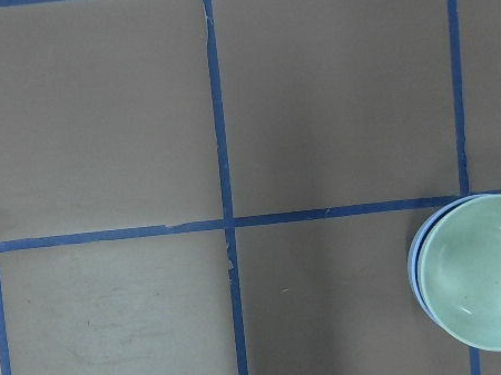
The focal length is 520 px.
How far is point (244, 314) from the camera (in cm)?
53.6
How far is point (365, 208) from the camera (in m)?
0.53
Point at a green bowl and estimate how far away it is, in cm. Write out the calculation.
Position in the image: (491, 259)
Opposite edges: (490, 195), (490, 349)
Apparent span = 349 − 195 = 154 px
True span ≈ 14.6 cm
Distance from the camera = focal length × true span ÷ apparent span = 520 × 14.6 ÷ 154 = 49.3 cm
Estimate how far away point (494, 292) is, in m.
0.53
